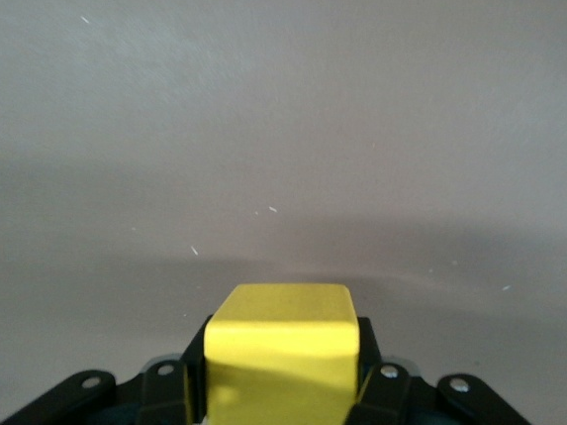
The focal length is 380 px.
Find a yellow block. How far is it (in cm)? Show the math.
Position in the image: (281, 343)
Endpoints: (206, 359), (356, 359)
Size in the image = 356 - 206 = 150 px
Real size ≈ 4.8 cm
Distance from the camera = focal length × real size / size in the image = 380 × 4.8 / 150 = 12.2 cm
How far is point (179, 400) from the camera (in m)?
0.099
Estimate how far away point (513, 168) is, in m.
0.226
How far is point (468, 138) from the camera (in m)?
0.223
